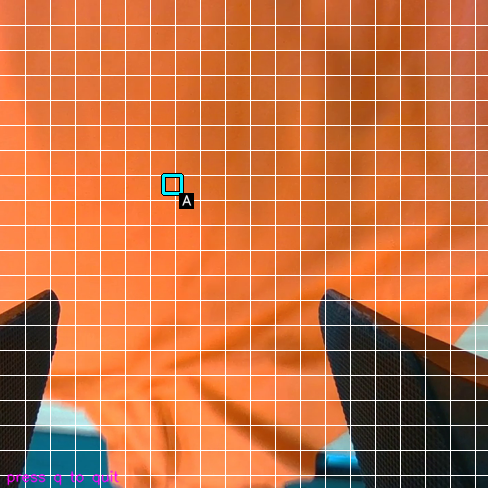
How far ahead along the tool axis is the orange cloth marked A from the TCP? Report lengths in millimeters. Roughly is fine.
About 71 millimetres.
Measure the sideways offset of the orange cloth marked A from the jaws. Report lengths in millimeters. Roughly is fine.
Left 9 millimetres.
